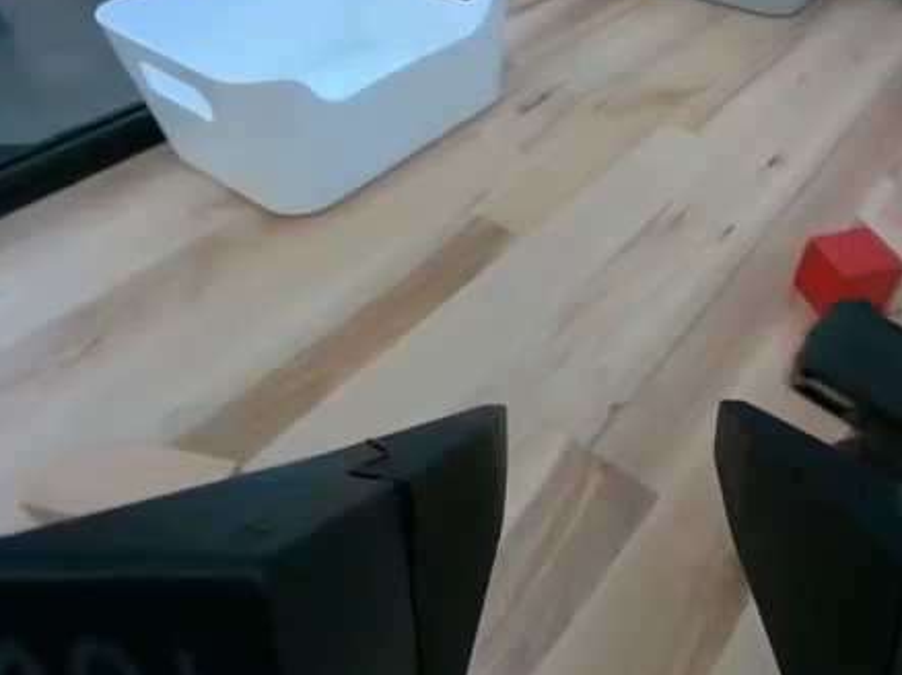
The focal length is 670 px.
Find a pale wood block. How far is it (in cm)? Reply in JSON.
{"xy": [114, 474], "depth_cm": 21.6}
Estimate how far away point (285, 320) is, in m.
0.31
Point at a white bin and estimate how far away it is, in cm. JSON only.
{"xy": [264, 105], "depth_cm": 30.7}
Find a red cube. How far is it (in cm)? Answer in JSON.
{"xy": [851, 268], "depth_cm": 29.4}
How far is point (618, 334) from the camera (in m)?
0.30
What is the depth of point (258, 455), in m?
0.26
